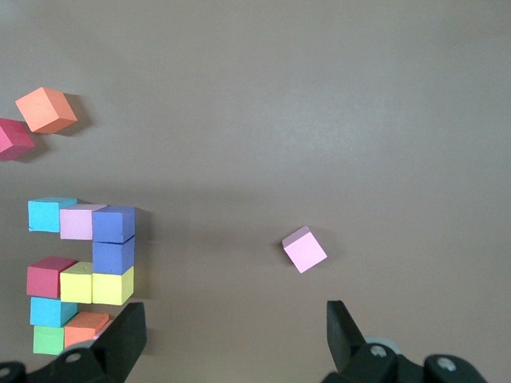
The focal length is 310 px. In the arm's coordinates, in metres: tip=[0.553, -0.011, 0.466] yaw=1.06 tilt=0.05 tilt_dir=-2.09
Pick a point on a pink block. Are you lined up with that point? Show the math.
Pink block: at (302, 247)
Where the gripper would land: (260, 195)
Gap right in the picture ≈ 0.079 m
Gap up in the picture ≈ -0.091 m
Picture right, in the arm's axes = (cos(yaw), sin(yaw)) = (cos(1.06), sin(1.06)) = (0.489, 0.872)
Picture up, in the arm's axes = (-sin(yaw), cos(yaw)) = (-0.872, 0.489)
Move = gap right * picture right + gap up * picture up = 0.079 * (0.489, 0.872) + (-0.091) * (-0.872, 0.489) = (0.118, 0.024) m
New position = tip + move = (0.553, -0.011) + (0.118, 0.024) = (0.671, 0.013) m
Length of the move = sqrt(0.118^2 + 0.024^2) = 0.120 m
Lined up (within 0.02 m)? 0.120 >= 0.02, so no
